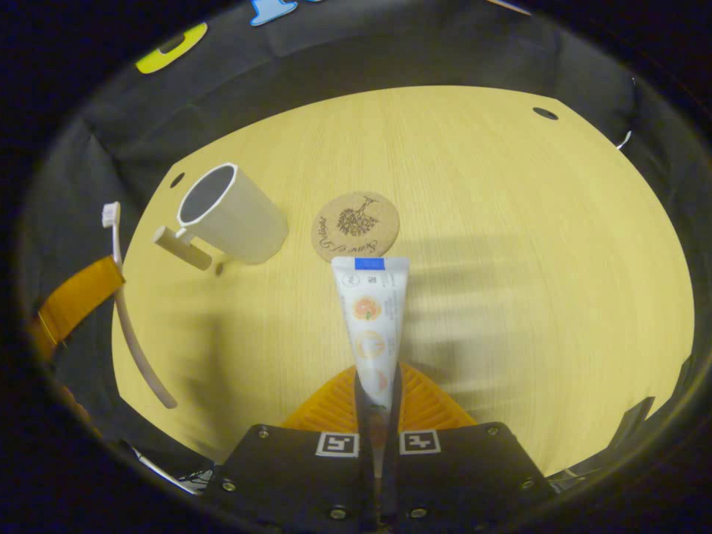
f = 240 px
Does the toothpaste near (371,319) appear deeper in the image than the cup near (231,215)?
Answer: no
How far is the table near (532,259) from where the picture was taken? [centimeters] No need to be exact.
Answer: about 17 cm
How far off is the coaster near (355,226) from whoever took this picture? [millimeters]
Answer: about 230 mm
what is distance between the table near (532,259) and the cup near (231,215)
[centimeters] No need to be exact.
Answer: about 27 cm
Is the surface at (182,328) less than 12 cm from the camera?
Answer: no
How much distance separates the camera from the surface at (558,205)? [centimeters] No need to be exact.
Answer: about 18 cm
